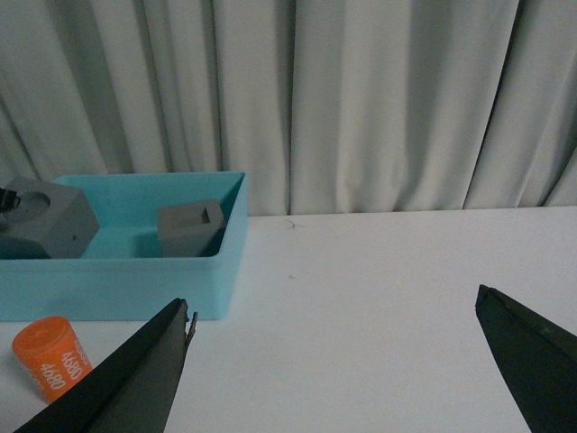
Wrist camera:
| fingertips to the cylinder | 32.6cm |
